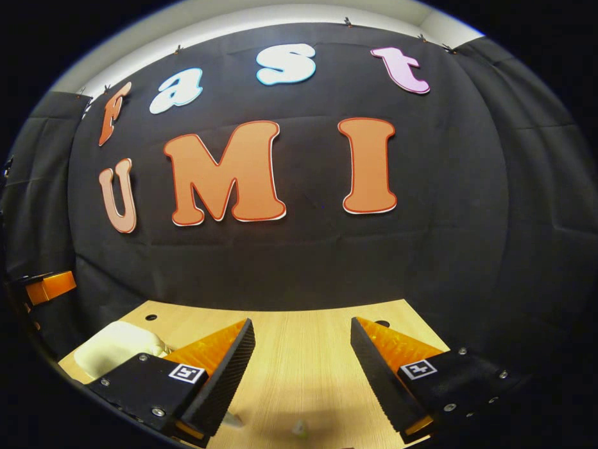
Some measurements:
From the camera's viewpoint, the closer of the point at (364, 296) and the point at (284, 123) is the point at (284, 123).
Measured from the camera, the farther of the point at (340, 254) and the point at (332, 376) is the point at (340, 254).
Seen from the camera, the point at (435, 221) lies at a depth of 0.556 m.
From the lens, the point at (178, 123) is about 0.485 m away.
